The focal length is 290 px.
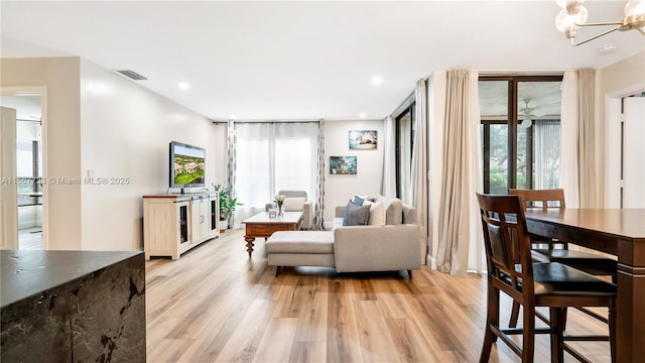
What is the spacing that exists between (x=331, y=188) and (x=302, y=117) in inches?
66.5

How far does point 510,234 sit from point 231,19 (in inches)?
98.1

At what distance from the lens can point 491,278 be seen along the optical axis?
1.70 m

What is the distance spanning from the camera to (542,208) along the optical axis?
86.1 inches

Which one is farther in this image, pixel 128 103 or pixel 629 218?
pixel 128 103

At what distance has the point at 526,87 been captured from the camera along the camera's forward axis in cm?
363

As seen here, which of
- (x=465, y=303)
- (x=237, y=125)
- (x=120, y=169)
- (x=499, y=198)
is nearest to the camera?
(x=499, y=198)

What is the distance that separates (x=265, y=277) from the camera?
10.7 feet

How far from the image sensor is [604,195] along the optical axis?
135 inches

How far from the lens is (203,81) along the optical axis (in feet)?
12.6

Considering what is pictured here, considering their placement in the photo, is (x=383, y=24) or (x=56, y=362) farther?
(x=383, y=24)

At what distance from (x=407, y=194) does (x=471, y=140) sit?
5.73 ft

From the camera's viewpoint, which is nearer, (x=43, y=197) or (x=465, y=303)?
(x=465, y=303)

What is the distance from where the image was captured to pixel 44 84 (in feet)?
10.3

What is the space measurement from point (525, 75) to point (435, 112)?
120cm

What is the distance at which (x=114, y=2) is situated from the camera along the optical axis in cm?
213

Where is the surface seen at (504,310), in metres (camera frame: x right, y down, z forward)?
(1.55, 1.10, 2.46)

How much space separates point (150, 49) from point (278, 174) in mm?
3929

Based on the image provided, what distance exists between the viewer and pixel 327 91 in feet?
14.2

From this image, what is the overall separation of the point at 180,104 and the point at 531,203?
538cm

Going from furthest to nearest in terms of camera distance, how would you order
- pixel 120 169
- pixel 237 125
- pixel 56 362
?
1. pixel 237 125
2. pixel 120 169
3. pixel 56 362

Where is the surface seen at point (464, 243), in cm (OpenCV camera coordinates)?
(165, 72, 335)

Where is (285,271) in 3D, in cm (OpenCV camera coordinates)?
(-45, 109, 350)
